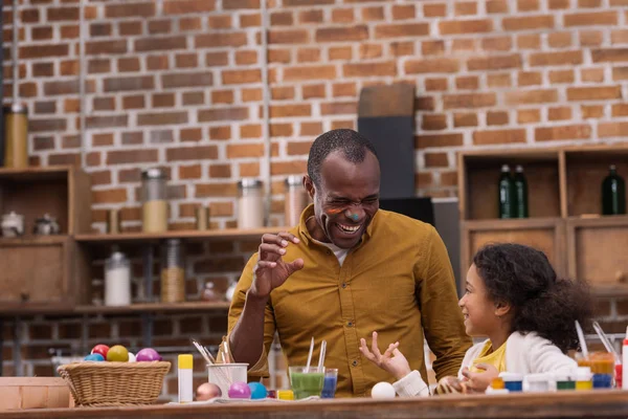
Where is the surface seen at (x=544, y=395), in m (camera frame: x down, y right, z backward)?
(0.31, 0.39, -2.54)

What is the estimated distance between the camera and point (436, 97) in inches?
262

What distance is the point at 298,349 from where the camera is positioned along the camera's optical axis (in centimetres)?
393

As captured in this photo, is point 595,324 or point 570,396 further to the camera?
point 595,324

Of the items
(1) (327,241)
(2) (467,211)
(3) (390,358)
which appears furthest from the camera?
(2) (467,211)

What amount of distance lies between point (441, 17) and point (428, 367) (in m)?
1.65

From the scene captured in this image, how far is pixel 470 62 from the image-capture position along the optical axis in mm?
6650

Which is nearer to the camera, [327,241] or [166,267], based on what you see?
[327,241]

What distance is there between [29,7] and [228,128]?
44.8 inches

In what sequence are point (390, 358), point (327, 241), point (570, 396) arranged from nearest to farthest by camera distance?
point (570, 396) < point (390, 358) < point (327, 241)

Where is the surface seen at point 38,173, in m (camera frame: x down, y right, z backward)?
(-0.16, -1.20, -6.60)

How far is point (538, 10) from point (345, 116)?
3.14 ft

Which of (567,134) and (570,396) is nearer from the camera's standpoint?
(570,396)

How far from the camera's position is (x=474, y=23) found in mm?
6667

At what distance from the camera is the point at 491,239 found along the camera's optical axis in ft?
20.1

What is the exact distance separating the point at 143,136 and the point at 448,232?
1538mm

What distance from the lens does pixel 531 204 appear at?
653 centimetres

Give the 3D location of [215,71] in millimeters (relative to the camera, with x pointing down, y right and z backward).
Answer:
(-624, -448, -6896)

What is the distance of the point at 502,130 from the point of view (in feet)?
21.6

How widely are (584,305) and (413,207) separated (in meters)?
2.47

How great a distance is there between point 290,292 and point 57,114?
335 cm

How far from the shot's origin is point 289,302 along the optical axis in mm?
3921

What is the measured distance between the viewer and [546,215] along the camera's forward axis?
21.3 feet
